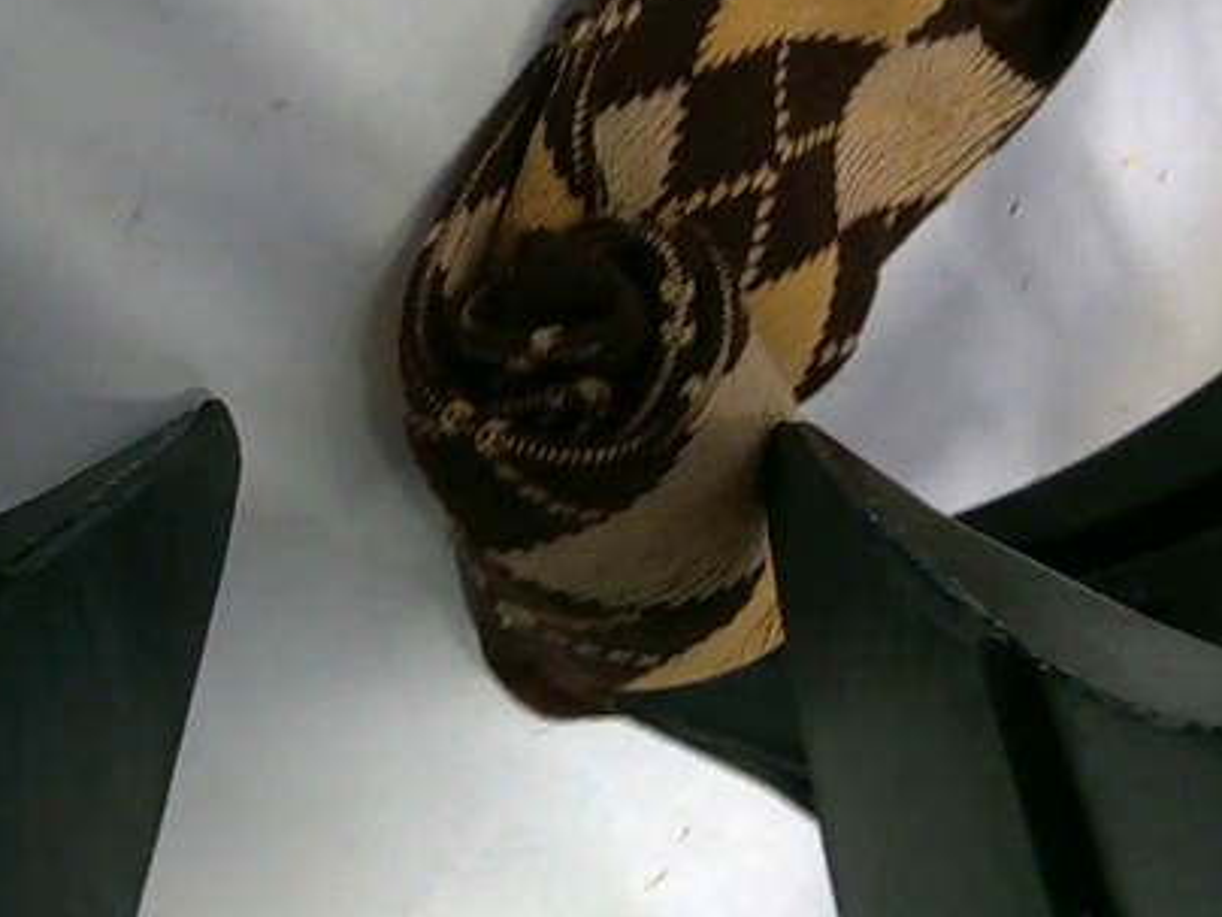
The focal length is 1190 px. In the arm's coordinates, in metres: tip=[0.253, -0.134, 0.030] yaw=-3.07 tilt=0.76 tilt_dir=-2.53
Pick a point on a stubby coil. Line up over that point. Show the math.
Stubby coil: pixel (588, 376)
Spot straight below the gripper: (496, 438)
Offset right in the picture ≈ 0.009 m
Offset up in the picture ≈ 0.009 m
Picture right, in the arm's axes = (cos(yaw), sin(yaw)) = (cos(-3.07), sin(-3.07)) = (-0.997, -0.072)
Picture up, in the arm's axes = (-sin(yaw), cos(yaw)) = (0.072, -0.997)
Move = offset right × picture right + offset up × picture up = 0.009 × (-0.997, -0.072) + 0.009 × (0.072, -0.997) = (-0.008, -0.010) m
Goal = tip + move = (0.253, -0.134) + (-0.008, -0.010) = (0.245, -0.144) m
Length of the move = √((-0.008)² + (-0.010)²) = 0.013 m
Already lined up (within 0.02 m)? 0.013 < 0.02, so yes
